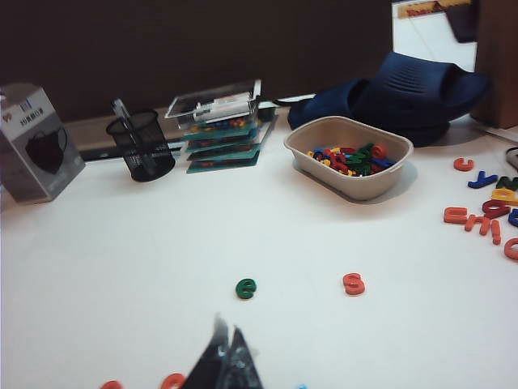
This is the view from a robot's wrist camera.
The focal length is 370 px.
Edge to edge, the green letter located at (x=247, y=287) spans 2.3 centimeters.
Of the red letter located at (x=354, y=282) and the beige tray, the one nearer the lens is the red letter.
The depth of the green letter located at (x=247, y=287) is 40.2 centimeters.
